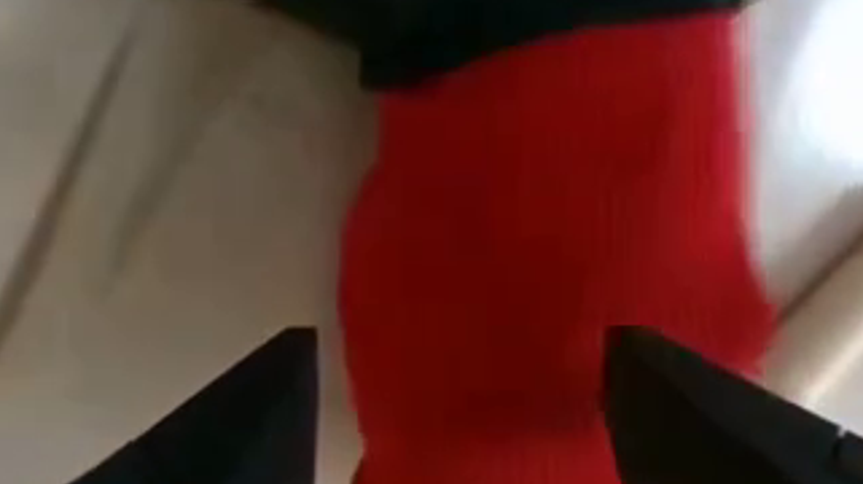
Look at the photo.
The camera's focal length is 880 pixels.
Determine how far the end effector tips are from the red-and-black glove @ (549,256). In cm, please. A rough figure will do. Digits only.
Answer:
2
